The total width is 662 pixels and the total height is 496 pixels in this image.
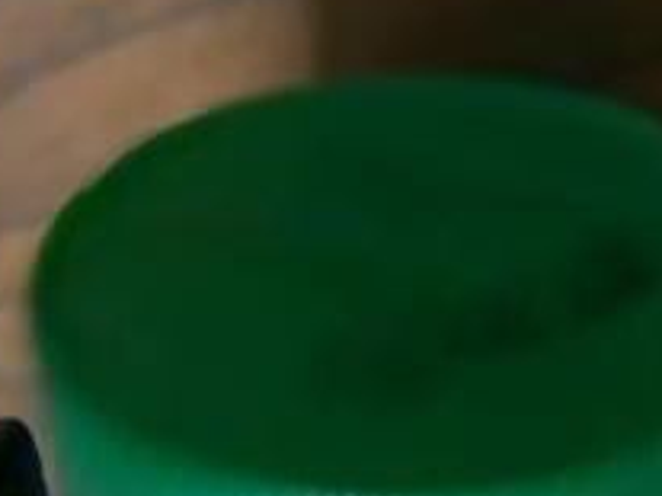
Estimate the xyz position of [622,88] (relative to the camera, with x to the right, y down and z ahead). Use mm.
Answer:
(32, -18, 112)

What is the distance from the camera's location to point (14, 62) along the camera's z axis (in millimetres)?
171

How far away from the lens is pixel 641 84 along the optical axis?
11.0 cm

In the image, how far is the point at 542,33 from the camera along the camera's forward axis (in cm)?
11.4

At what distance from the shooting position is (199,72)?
14.8cm

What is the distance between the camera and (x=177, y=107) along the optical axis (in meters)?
0.15

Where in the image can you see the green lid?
(404,315)

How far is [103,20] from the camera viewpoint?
0.506ft

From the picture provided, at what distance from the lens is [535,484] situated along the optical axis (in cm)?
7.5

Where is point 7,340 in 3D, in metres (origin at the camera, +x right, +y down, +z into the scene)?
(-0.063, 0.017, 0.217)

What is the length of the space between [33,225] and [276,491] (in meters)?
0.13

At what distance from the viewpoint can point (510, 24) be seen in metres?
0.12
